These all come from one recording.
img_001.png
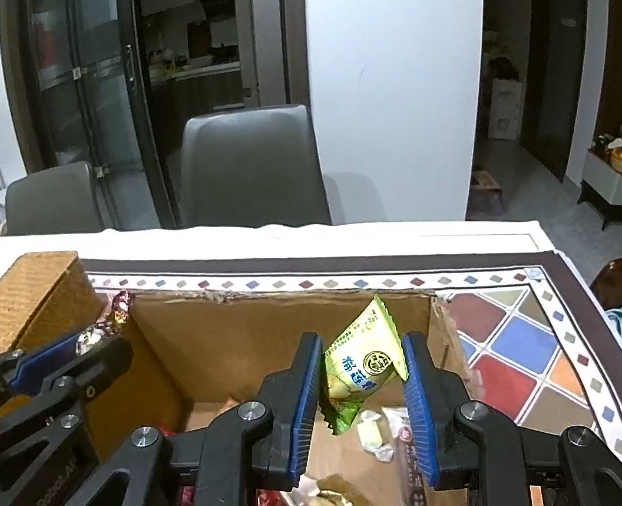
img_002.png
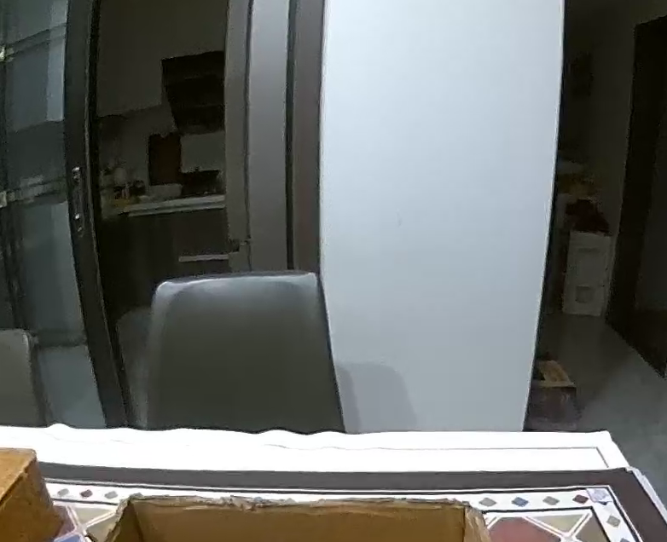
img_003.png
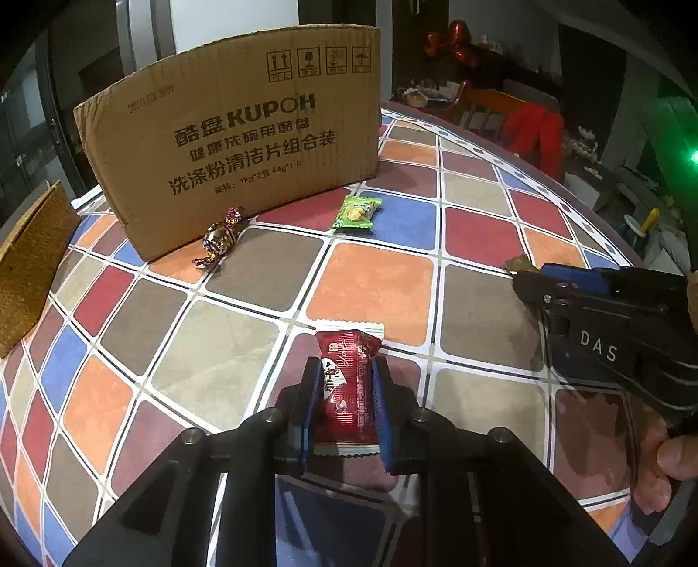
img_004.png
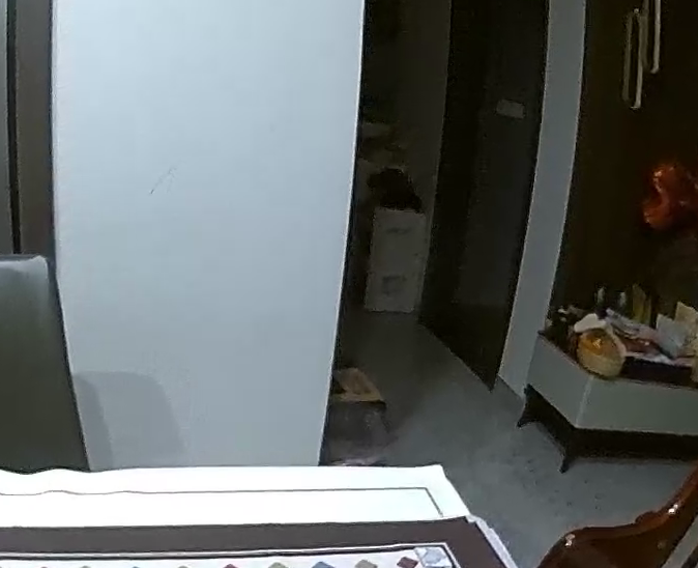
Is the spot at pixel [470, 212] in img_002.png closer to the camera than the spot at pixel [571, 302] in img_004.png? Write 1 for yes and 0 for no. 1
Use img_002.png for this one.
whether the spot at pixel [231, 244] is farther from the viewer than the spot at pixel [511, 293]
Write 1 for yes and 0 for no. 1
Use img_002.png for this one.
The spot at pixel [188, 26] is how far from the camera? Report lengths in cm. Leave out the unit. 327.2
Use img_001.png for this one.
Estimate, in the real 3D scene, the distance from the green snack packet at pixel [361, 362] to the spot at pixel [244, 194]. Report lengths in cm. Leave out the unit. 89.1
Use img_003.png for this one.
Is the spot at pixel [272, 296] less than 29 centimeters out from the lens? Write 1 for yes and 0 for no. 1
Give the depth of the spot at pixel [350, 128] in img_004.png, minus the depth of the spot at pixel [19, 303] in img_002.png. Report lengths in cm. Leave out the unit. -33.8
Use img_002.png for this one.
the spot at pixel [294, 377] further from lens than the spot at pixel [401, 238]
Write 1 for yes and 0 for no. 0
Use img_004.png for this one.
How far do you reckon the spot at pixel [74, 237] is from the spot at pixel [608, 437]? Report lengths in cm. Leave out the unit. 204.0
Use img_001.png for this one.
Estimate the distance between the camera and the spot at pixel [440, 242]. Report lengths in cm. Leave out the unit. 52.6
